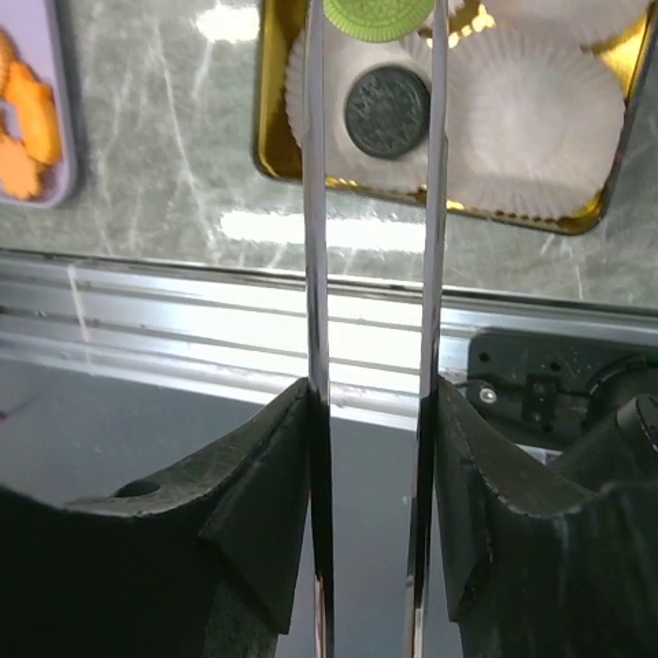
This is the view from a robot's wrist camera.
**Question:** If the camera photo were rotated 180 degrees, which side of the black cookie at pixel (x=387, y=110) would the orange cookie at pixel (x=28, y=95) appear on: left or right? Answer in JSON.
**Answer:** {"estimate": "right"}

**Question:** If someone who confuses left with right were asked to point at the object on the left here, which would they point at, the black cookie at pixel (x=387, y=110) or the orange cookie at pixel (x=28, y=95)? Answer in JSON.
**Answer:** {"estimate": "the black cookie"}

